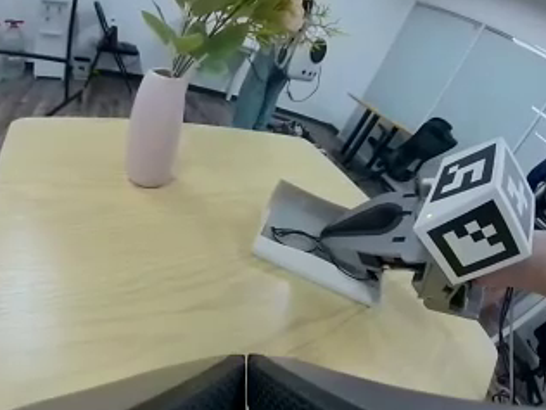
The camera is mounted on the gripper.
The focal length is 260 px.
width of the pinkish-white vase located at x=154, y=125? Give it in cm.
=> 5.3cm, roughly.
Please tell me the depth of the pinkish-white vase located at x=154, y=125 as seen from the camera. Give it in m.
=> 0.250m from the camera.
